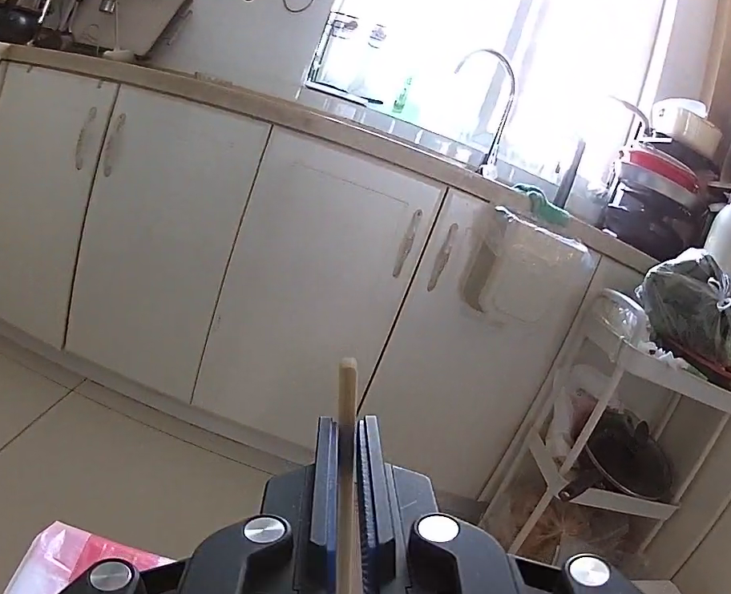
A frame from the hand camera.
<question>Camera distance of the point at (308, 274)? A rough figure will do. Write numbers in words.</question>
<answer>Forty inches.</answer>
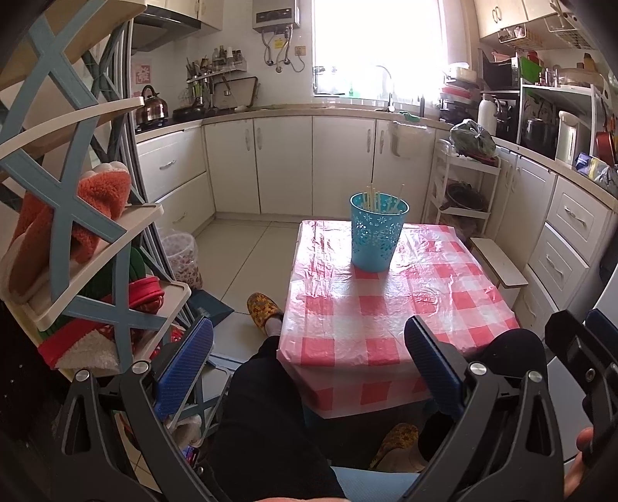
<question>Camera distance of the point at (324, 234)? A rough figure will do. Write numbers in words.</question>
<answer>Twenty-seven inches.</answer>
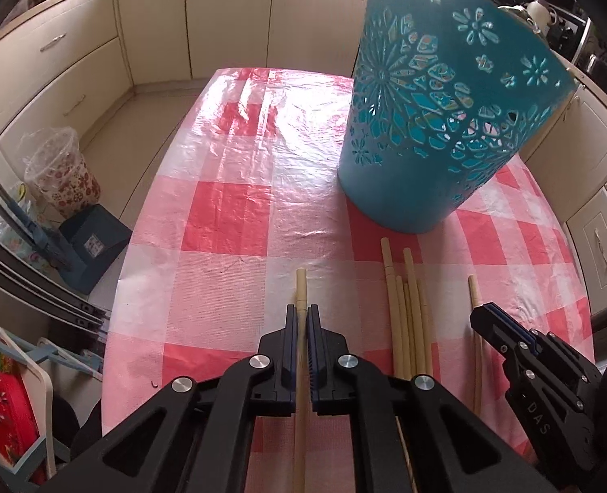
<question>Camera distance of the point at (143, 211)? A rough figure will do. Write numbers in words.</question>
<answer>Six inches.</answer>
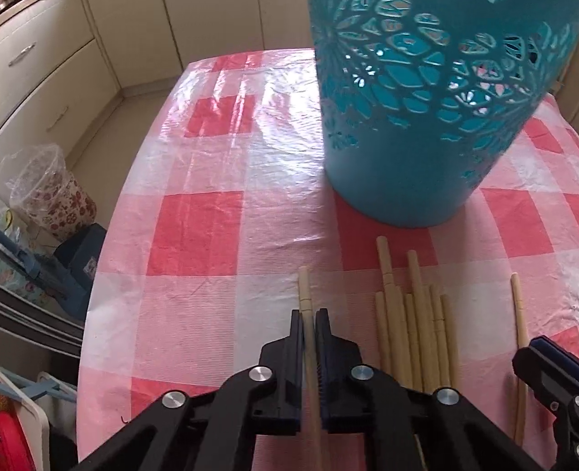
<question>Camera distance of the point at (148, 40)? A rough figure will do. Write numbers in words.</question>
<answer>Thirty-four inches.</answer>
